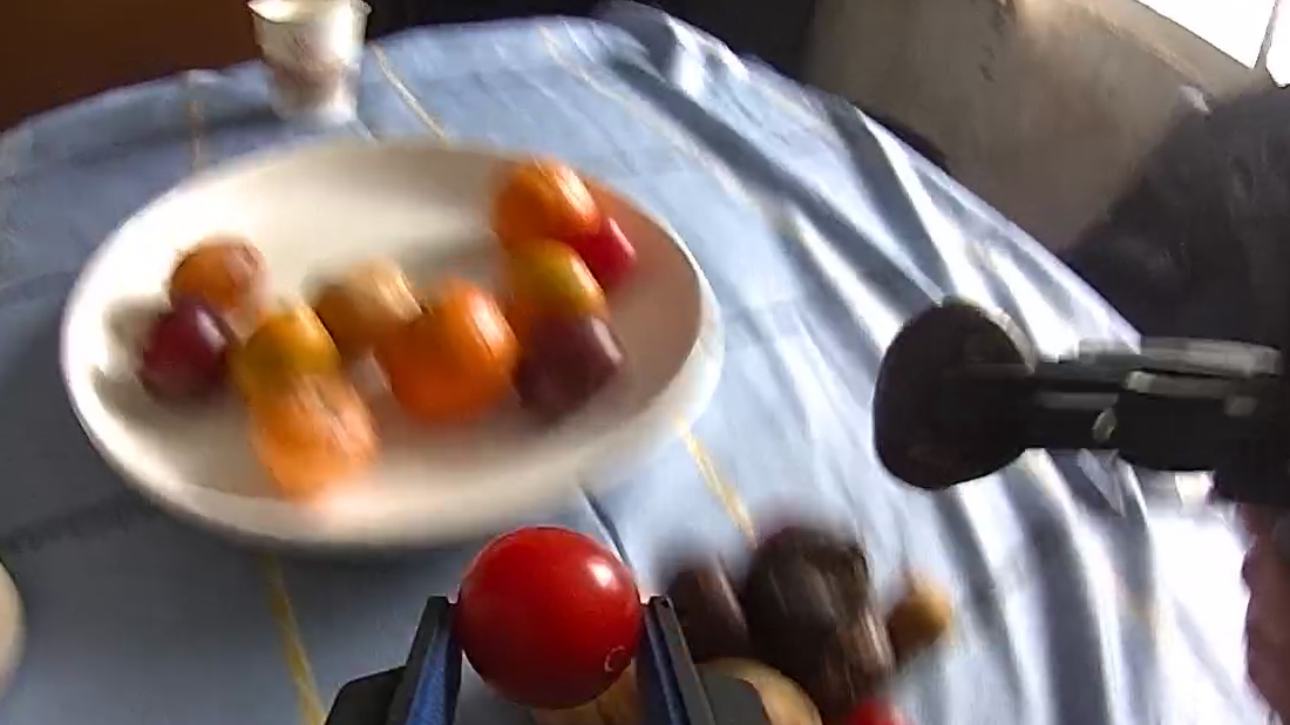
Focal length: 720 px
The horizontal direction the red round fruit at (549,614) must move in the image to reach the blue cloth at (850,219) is right.
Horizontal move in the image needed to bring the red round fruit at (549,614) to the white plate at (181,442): left.
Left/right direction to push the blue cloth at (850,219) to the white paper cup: left.
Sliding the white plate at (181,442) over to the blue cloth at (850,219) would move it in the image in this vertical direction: up.
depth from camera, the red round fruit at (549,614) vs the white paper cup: closer
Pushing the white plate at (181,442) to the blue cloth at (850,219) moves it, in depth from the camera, farther
